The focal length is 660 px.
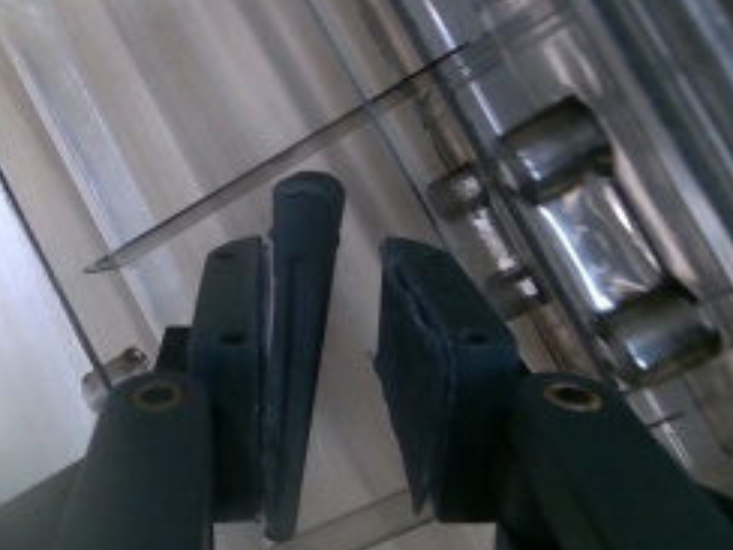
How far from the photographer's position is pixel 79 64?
0.552 ft

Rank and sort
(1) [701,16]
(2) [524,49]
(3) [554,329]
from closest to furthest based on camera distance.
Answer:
(1) [701,16]
(2) [524,49]
(3) [554,329]

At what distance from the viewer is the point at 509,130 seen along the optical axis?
0.084m

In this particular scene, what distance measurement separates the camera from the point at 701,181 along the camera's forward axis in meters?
0.069

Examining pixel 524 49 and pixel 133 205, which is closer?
pixel 524 49

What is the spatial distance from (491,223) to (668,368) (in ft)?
0.239

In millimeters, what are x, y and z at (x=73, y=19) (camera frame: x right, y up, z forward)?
(-81, 71, 168)

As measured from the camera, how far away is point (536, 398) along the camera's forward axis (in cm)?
7.0

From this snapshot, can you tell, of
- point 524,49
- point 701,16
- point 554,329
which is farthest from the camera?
point 554,329

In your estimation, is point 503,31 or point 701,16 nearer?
point 701,16

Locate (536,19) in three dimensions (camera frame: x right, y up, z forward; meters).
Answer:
(0.020, 0.030, 0.080)

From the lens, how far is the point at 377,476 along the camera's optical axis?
17.5cm

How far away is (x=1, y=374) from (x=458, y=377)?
0.501ft

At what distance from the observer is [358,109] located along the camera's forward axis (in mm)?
169

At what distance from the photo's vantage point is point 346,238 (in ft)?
0.560

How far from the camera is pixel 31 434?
0.571 feet

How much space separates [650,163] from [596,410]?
1.05 inches

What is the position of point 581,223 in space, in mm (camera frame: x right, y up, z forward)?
(26, 6, 85)

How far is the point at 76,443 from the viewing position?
174 millimetres

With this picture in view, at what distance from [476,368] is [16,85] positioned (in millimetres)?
158

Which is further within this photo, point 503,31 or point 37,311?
point 37,311

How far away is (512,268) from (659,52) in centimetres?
8.7

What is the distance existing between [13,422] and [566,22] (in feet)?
0.564
